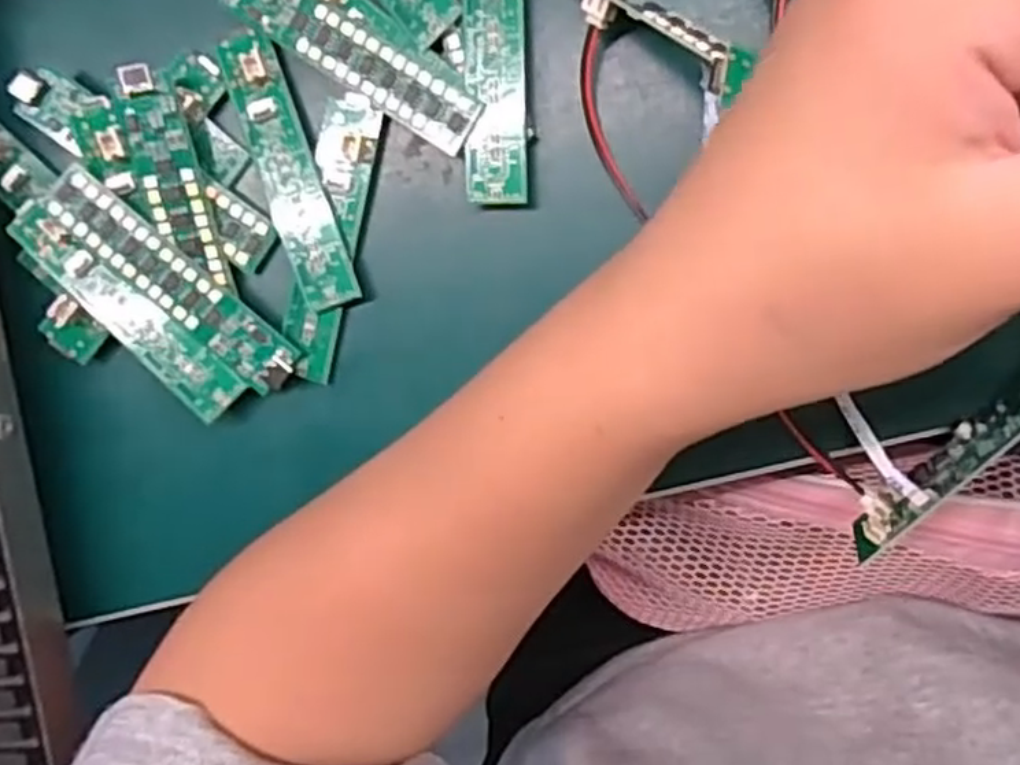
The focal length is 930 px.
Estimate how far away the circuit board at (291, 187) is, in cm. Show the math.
Opposite edges: (236, 32), (337, 309)
True size: about 8.6 cm
Apparent size = sqrt((337 - 236)^2 + (309 - 32)^2) = 295 px
Depth = focal length * true size / apparent size = 930 * 8.6 / 295 = 27.1 cm
